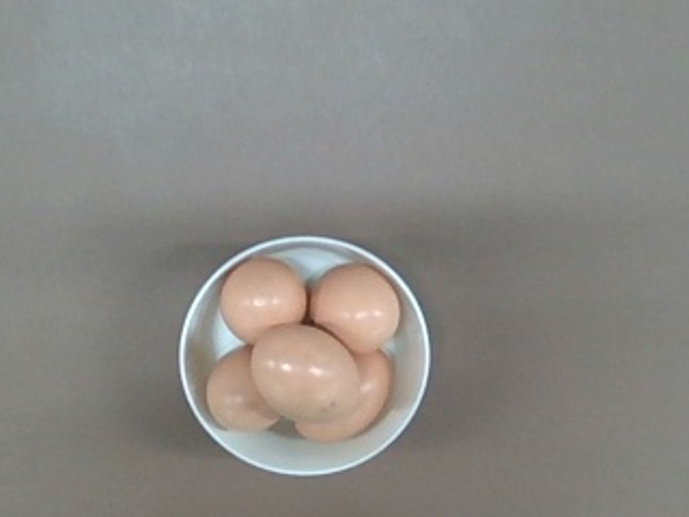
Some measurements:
How far off is the bowl at (300,356) from whoever took this picture?
Options: 14 inches | 25 inches
14 inches
Which is the closer of the two, point (377,311) or point (78,487)?
Options: point (78,487) | point (377,311)
point (377,311)
dist the bowl at (300,356) to point (78,487)?
Options: 29 inches | 14 inches | 7 inches | 3 inches
7 inches
From this vantage point, how far off is point (244,507)?
Options: 52 inches | 31 inches | 18 inches | 89 inches
18 inches
please estimate depth for point (657,515)
Options: 6 inches | 19 inches | 11 inches
19 inches
Determine the distance from point (377,311) to point (244,507).
Options: 6 inches | 4 inches | 16 inches | 10 inches
6 inches
Let me know the depth of point (364,481).
Options: 18 inches | 13 inches | 25 inches
18 inches
Guess how far point (541,154) is from the lens.
Options: 17 inches | 10 inches
17 inches
